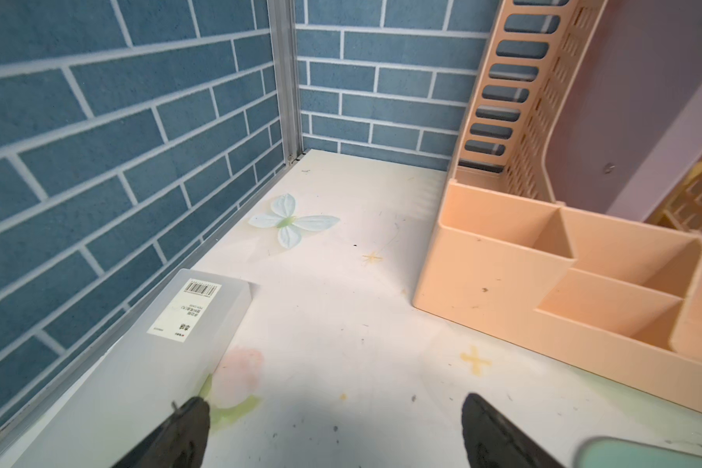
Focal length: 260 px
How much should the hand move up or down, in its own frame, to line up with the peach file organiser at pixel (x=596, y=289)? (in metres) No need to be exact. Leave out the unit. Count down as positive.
0.02

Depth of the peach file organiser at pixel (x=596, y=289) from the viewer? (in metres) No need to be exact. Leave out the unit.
0.19

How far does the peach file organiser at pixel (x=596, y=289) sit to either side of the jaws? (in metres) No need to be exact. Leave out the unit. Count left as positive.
-0.19

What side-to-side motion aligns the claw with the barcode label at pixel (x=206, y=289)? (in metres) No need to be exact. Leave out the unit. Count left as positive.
0.11

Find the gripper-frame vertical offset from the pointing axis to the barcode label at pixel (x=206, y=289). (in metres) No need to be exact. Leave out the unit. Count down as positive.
0.05

